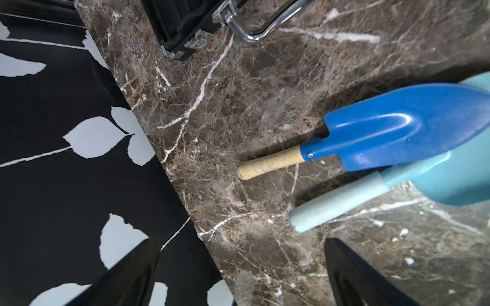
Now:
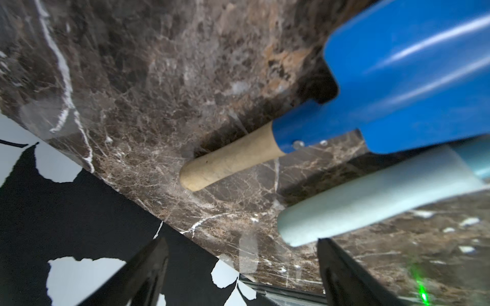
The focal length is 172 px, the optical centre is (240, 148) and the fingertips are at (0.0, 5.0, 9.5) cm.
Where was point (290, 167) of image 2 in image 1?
[303, 176]
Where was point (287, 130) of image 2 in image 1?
[306, 147]
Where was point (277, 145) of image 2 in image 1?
[300, 154]
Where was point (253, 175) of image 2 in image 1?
[280, 180]
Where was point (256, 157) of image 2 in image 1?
[289, 159]
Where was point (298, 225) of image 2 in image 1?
[302, 212]
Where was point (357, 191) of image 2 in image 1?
[337, 191]
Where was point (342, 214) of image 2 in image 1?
[328, 203]
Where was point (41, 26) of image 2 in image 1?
[203, 81]
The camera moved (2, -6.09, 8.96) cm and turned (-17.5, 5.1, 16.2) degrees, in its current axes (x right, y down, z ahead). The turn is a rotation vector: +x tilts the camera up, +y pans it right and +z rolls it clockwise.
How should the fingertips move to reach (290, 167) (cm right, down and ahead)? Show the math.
Match in image 1: (303, 176)
Lens distortion: small
Without the rotation = (303, 176) rotated by (17.5, -5.1, -16.2) degrees = (285, 107)
Shift in y = 107 - 167 = -60 px
Pixels from centre = 107 - 148 = -41 px
Depth = (focal length * move down - pixels from centre * move ahead) / shift = (172 * (-6.09) - (-41) * 8.96) / (-60) = (-1047.48 - (-367.36)) / (-60) = -680.12 / (-60) = 11.3 cm
Right of the camera = (x - centre x) * depth / focal length = (290 - 240) * 11.3 / 172 = 3.3 cm
Down from the camera = (y - centre y) * depth / focal length = (167 - 148) * 11.3 / 172 = 1.2 cm
From the fingertips = (right, down, depth) - fingertips = (3.3, 1.2, 11.3) - (0.0, 5.0, 9.5) = (3.3, -3.8, 1.8) cm
Between the fingers? no
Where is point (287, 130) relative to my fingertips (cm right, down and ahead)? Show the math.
Match in image 1: (306, 147)
Lens distortion: small
Without the rotation = (306, 147) rotated by (17.5, -5.1, -16.2) degrees = (282, 77)
Shift in y = 77 - 130 = -53 px
Pixels from centre = 77 - 148 = -71 px
Depth = (focal length * move down - pixels from centre * move ahead) / shift = (172 * (-6.09) - (-71) * 8.96) / (-53) = (-1047.48 - (-636.16)) / (-53) = -411.32 / (-53) = 7.8 cm
Right of the camera = (x - centre x) * depth / focal length = (287 - 240) * 7.8 / 172 = 2.1 cm
Down from the camera = (y - centre y) * depth / focal length = (130 - 148) * 7.8 / 172 = -0.8 cm
From the fingertips = (right, down, depth) - fingertips = (2.1, -0.8, 7.8) - (0.0, 5.0, 9.5) = (2.1, -5.8, -1.7) cm
Between the fingers? no
